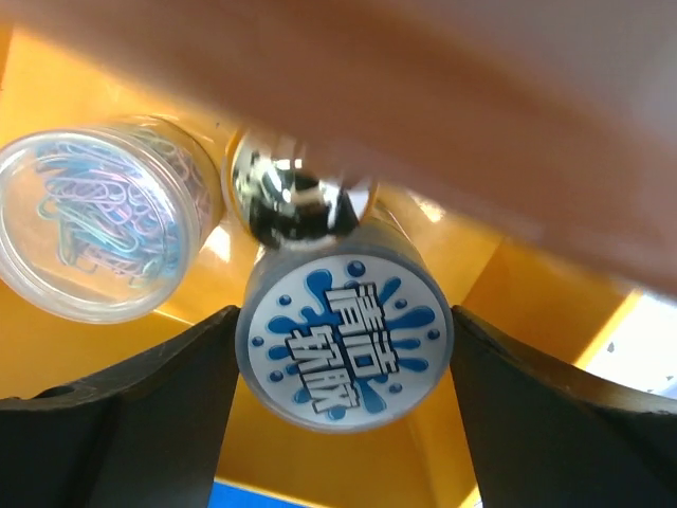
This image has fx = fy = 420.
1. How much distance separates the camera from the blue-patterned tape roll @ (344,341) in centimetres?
11.9 centimeters
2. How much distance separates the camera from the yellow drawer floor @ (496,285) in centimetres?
17.8 centimeters
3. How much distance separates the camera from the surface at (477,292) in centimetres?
18.9 centimeters
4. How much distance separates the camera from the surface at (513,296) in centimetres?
16.5 centimeters
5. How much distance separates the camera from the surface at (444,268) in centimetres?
19.1 centimeters
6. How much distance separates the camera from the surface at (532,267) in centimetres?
16.1 centimeters
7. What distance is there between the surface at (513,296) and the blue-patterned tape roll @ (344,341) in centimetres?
8.2 centimeters
